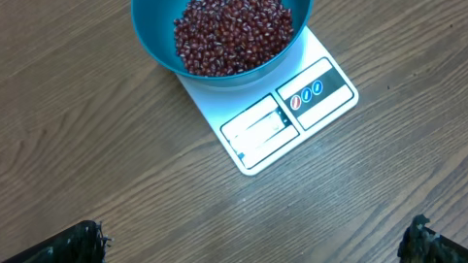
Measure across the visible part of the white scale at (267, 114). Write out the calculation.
Real span ≈ 15.4 cm
Edges: (211, 128), (327, 51)
Span in pixels = √((327 − 211)² + (128 − 51)²) = 139 px
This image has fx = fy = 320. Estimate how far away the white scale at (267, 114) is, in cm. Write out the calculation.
Distance = focal length × real span ÷ span in pixels = 320 × 15.4 ÷ 139 = 35.5 cm
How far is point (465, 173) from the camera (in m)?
0.33
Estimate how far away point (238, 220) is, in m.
0.34
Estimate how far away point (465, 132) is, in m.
0.34
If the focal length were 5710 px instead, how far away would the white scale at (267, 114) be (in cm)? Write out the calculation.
Distance = focal length × real span ÷ span in pixels = 5710 × 15.4 ÷ 139 = 632.6 cm
